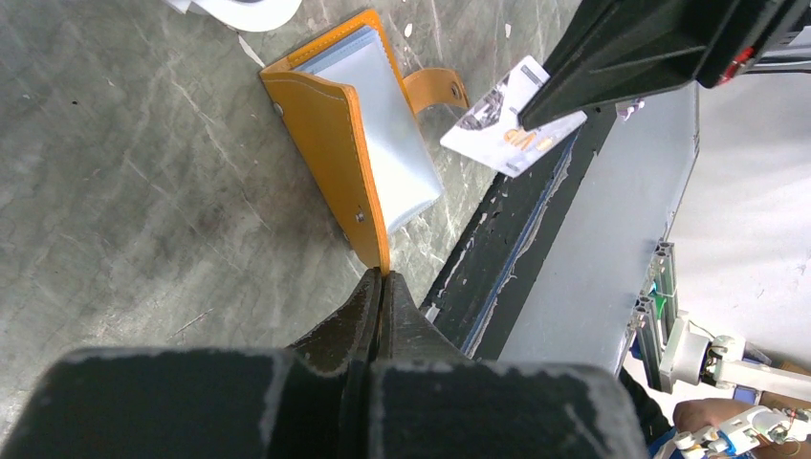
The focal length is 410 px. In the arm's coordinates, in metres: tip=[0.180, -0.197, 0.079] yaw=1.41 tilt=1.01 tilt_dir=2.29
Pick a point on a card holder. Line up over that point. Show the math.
Card holder: at (317, 104)
Where the gripper would land: (283, 247)
Offset right in the image ~ -0.012 m (as if seen from straight overhead; perspective puts the point's pixel right of the landing spot)
Offset up in the image ~ 0.063 m
Image right, in the arm's axes = (cos(yaw), sin(yaw)) = (cos(1.41), sin(1.41)) = (0.160, 0.987)
Image up, in the arm's axes = (-sin(yaw), cos(yaw)) = (-0.987, 0.160)
Move = offset right * image right + offset up * image up = -0.012 * (0.160, 0.987) + 0.063 * (-0.987, 0.160) = (-0.064, -0.002) m
New position = tip + move = (0.180, -0.197) + (-0.064, -0.002) = (0.116, -0.199) m
Distance to move = sqrt((-0.064)**2 + (-0.002)**2) = 0.064 m
Lined up before moving (within 0.02 m)? 0.064 >= 0.02, so no
